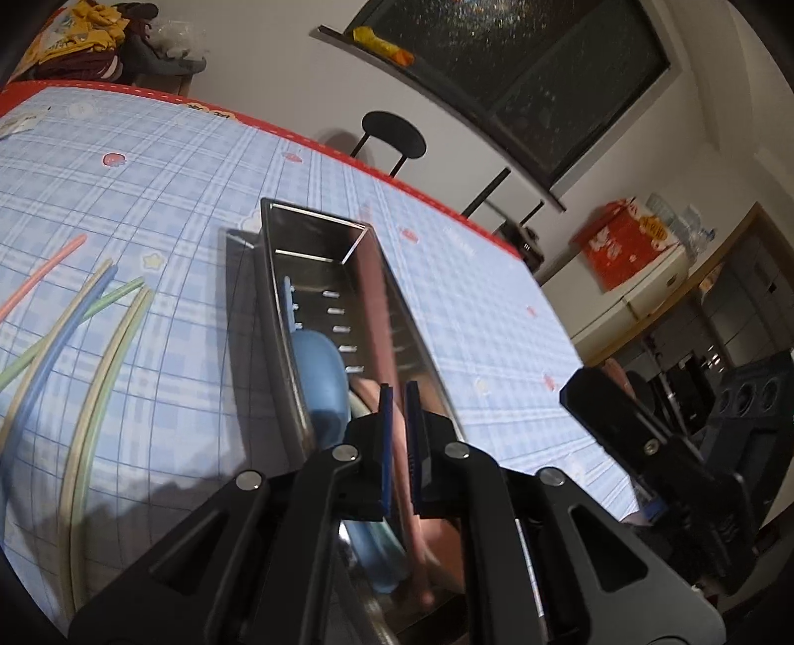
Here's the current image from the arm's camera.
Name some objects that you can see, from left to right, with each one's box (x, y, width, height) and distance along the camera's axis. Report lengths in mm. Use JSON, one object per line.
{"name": "metal utensil tray", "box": [255, 198, 204, 270], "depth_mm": 227}
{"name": "black stool", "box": [351, 111, 76, 66], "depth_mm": 882}
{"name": "red bag", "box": [571, 198, 107, 93], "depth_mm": 1380}

